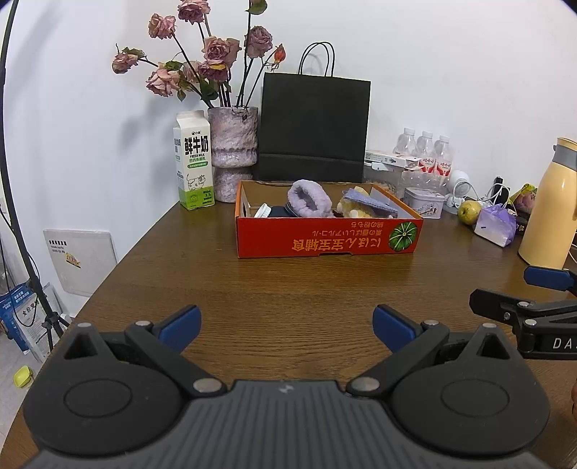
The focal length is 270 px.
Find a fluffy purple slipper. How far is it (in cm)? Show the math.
Position in the image: (309, 201)
Endpoints: (287, 198), (329, 198)
Span in pixels = 329 - 287 = 42 px
Real span ~ 8.0 cm
Distance from the camera = focal length * real span / span in pixels = 270 * 8.0 / 42 = 51.4 cm
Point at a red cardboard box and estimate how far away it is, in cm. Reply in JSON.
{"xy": [259, 236], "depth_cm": 40.9}
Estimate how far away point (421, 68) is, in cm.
59.0
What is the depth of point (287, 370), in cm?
24.3
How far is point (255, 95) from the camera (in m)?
0.653
